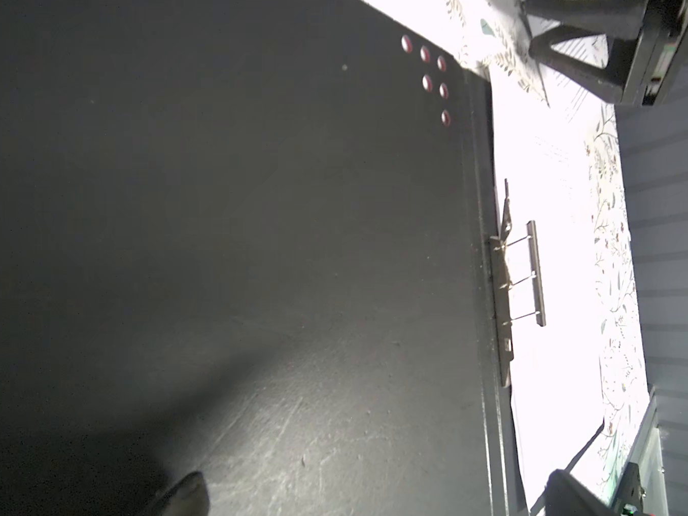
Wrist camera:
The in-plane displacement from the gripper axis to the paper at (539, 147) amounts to 15.0 cm right and 6.1 cm up.
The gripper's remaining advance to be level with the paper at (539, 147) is 26.4 cm.
